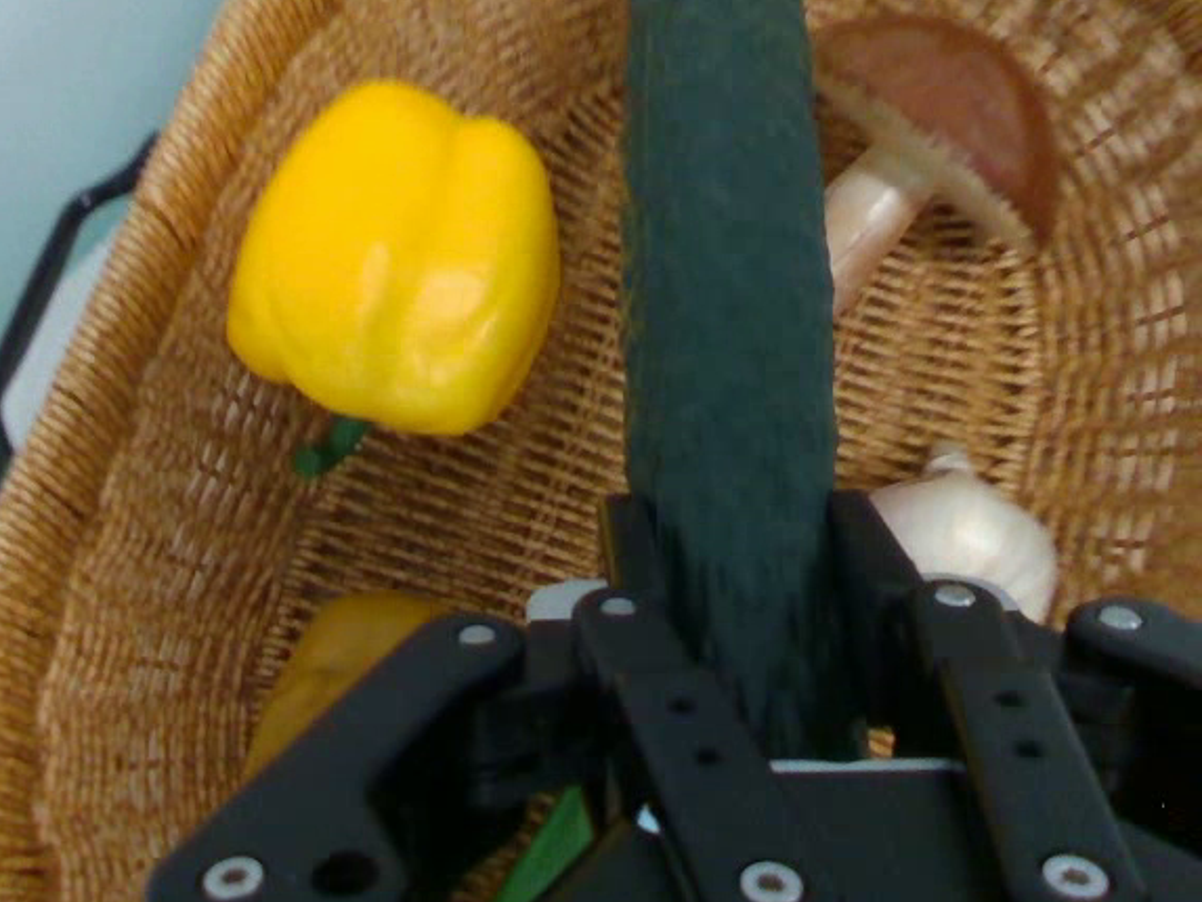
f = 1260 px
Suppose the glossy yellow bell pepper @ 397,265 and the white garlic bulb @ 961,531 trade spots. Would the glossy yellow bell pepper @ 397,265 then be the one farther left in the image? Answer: no
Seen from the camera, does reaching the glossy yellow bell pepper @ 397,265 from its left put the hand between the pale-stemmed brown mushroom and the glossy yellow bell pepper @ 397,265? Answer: no
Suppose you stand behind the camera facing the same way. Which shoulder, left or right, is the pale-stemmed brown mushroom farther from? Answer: left
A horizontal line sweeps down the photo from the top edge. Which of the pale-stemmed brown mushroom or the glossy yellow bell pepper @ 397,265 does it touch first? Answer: the pale-stemmed brown mushroom
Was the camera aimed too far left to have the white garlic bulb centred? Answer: yes
